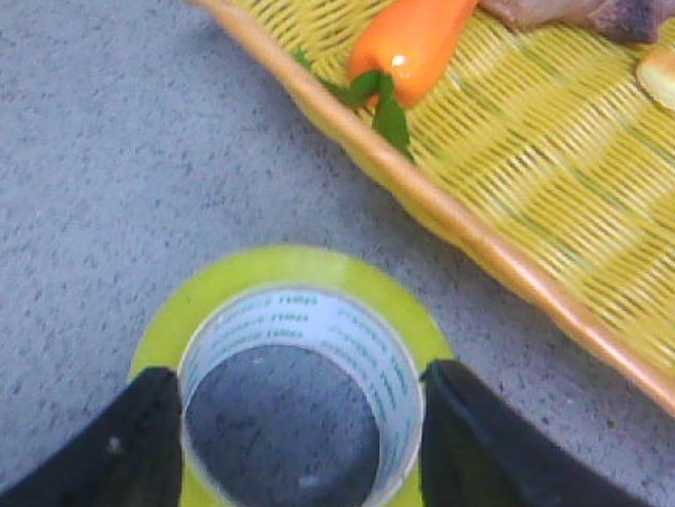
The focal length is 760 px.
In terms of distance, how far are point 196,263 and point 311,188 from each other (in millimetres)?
65

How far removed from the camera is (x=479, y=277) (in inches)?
13.39

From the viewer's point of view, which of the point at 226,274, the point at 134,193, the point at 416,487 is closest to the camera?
the point at 416,487

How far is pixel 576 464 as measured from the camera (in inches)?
3.39

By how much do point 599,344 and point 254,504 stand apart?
0.434 feet

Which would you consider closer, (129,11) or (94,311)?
(94,311)

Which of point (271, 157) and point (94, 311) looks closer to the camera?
point (94, 311)

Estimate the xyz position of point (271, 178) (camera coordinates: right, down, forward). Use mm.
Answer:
(-30, -34, 341)

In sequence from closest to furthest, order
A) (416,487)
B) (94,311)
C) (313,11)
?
(416,487) → (94,311) → (313,11)

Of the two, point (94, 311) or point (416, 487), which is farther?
point (94, 311)

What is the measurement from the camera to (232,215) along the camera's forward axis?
0.33 m

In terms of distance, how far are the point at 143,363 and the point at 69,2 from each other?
21.0 cm

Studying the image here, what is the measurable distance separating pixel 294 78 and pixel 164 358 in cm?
11.7

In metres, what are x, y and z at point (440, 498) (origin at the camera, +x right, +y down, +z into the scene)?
(0.014, 0.034, 0.107)

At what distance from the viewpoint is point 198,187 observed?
0.33 metres

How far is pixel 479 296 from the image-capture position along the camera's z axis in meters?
0.34

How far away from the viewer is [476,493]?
92 millimetres

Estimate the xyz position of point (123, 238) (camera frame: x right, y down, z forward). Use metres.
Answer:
(-0.088, -0.006, 0.311)

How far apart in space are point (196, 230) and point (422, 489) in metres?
0.22

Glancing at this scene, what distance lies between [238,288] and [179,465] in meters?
0.15

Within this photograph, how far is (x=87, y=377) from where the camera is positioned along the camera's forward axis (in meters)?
0.28

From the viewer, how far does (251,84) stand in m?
0.36

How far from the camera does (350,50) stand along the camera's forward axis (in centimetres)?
35.7
